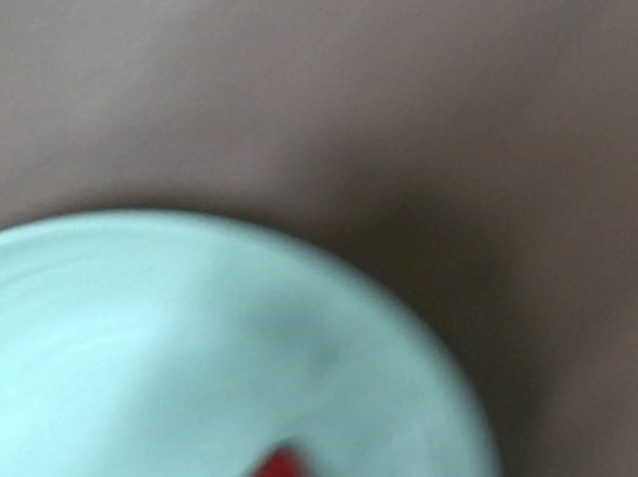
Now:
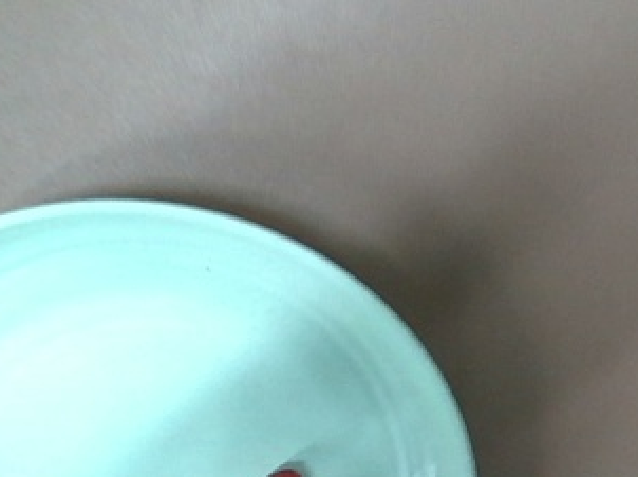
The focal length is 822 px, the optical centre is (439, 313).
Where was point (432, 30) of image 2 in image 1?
out of view
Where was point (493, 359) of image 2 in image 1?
[463, 287]
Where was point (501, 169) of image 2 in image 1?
[419, 90]
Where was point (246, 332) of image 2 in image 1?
[203, 322]
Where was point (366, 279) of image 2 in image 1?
[311, 239]
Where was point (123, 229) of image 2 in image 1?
[46, 250]
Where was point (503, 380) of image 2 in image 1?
[479, 306]
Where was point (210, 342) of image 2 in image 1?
[171, 342]
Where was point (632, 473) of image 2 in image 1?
[636, 367]
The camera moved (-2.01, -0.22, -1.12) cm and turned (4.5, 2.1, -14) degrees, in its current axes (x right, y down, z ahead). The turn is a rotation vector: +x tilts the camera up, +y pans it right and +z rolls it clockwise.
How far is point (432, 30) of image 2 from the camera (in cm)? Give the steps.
In image 1: out of view, so can't triangulate
Estimated depth ≈ 23.8 cm
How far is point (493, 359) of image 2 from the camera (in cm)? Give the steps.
In image 1: (463, 287)
Lens distortion: small
With the camera's turn undone = (463, 287) rotated by (-4.5, -2.1, 14) degrees = (431, 354)
Parallax in x = 431 - 493 = -62 px
Pixels from centre = 431 - 439 = -8 px
Depth = (focal length · move right - pixels from centre · move ahead) / parallax = (822 · (-2.01) - (-8) · (-1.12)) / (-62) = (-1652.22 - 8.96) / (-62) = -1661.18 / (-62) = 26.8 cm
